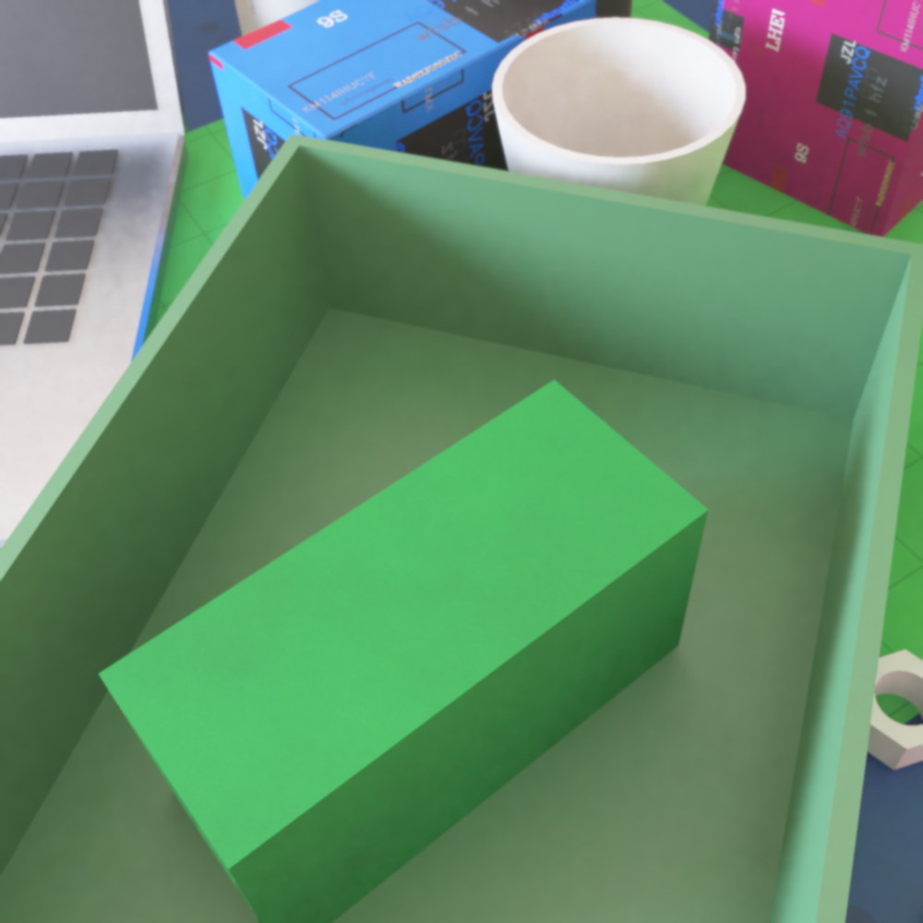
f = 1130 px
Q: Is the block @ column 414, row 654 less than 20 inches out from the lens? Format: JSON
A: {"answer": true}
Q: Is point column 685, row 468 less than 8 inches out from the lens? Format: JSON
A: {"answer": false}
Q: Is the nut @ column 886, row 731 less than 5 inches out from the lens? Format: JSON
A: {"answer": false}
